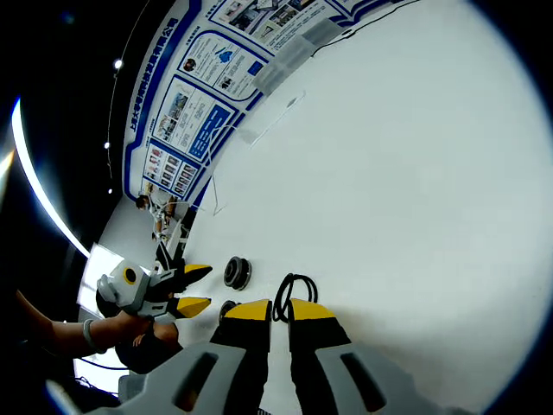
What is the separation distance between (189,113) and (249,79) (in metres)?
0.941

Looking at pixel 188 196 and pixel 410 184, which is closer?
pixel 410 184

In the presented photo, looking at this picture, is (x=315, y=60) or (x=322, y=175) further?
(x=315, y=60)

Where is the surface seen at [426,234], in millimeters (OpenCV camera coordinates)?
(88, 12, 83)

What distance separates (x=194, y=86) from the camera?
5.460ft

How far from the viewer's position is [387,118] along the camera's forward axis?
145 millimetres

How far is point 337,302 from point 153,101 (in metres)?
2.937

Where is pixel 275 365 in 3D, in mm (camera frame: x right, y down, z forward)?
(-4, 131, 118)

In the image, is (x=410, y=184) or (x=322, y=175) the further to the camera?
(x=322, y=175)

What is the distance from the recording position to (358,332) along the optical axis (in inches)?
3.49

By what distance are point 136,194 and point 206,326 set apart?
4556mm

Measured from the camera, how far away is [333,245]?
0.460 feet

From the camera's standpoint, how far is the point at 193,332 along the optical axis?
280mm

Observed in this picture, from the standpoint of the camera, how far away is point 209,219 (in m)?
0.545

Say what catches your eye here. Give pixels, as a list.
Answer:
- black rubber ring [291, 290]

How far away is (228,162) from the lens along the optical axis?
29.30 inches

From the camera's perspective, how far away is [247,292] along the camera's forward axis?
20.2 cm

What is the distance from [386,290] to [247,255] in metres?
0.188
